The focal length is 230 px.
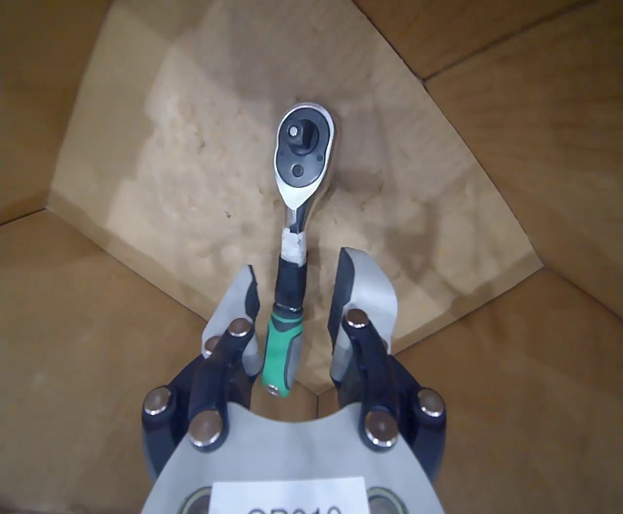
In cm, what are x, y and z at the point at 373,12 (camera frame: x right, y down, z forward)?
(2.9, -10.7, 9.4)

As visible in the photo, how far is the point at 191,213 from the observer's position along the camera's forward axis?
0.520 feet

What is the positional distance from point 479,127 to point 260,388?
0.234 metres

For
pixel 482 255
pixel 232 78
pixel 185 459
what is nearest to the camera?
pixel 185 459

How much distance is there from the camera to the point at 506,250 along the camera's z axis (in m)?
0.149

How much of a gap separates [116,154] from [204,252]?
0.083 m

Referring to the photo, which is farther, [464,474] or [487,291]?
[487,291]

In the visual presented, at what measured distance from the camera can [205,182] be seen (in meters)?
0.147

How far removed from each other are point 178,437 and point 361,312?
6.5cm

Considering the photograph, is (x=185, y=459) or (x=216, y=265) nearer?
(x=185, y=459)

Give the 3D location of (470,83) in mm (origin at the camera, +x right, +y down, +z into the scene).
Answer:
(63, -66, 84)

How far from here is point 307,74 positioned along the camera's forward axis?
0.380ft

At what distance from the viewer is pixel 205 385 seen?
0.216 ft

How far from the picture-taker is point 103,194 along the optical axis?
0.156 m

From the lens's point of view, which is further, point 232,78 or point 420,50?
point 232,78

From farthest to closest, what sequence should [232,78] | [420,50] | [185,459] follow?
[232,78] → [420,50] → [185,459]

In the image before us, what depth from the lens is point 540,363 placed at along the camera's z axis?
124 millimetres

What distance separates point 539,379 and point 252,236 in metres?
0.190

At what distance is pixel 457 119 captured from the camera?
111mm

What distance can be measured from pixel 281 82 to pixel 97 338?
0.610 feet

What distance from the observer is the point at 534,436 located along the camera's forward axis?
0.353 feet

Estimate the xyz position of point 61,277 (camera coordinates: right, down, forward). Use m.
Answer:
(-0.162, 0.014, 0.147)

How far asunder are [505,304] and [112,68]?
0.286 m
